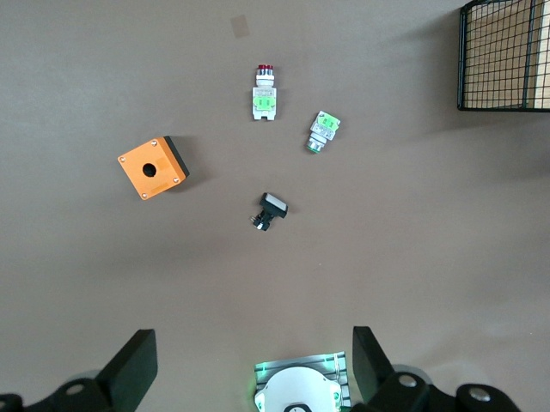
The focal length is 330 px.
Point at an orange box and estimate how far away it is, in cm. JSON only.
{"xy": [153, 166], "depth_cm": 52.6}
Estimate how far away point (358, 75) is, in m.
0.540
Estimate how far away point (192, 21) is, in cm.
51.1
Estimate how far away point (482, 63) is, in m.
0.499
